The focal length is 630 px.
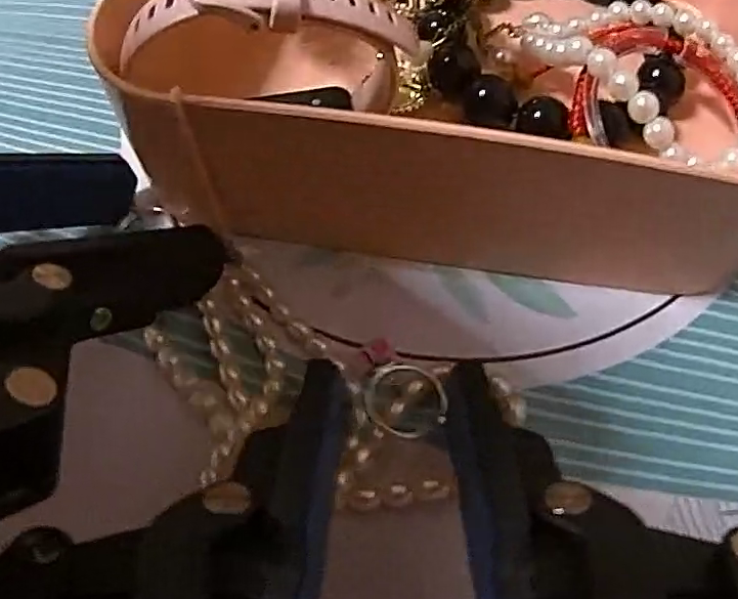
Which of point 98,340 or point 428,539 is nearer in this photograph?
point 428,539

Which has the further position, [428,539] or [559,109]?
[559,109]

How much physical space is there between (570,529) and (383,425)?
60mm

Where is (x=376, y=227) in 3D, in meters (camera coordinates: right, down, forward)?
(0.002, -0.016, 0.138)

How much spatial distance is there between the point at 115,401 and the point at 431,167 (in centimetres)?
8.7

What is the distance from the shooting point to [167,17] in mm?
114

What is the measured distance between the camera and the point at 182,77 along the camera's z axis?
0.158 metres

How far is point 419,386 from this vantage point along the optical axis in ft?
0.437

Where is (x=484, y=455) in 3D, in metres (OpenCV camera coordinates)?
(0.018, 0.024, 0.094)

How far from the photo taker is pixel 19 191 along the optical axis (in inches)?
4.95

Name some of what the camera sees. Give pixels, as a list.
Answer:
- pearl necklace (228, 339)

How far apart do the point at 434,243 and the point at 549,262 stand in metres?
0.027

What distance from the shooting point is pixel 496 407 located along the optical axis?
107 millimetres

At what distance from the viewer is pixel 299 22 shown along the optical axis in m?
0.117

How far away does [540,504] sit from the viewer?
0.081 metres

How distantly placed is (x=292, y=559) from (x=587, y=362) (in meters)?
0.086

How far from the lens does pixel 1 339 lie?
0.268 feet

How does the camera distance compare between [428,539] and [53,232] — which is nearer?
[428,539]
